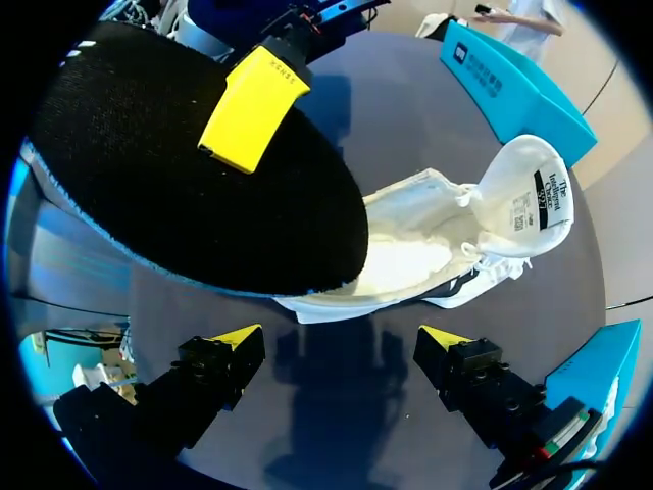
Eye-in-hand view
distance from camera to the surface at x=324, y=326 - 20.6cm
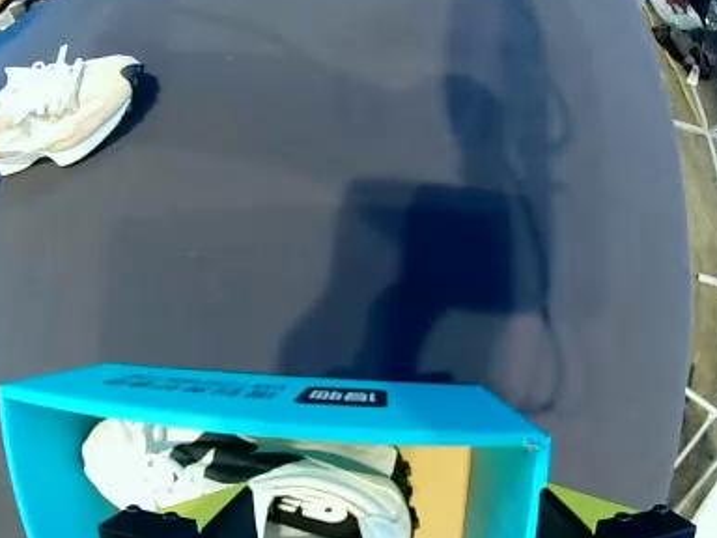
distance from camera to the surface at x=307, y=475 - 23.1cm
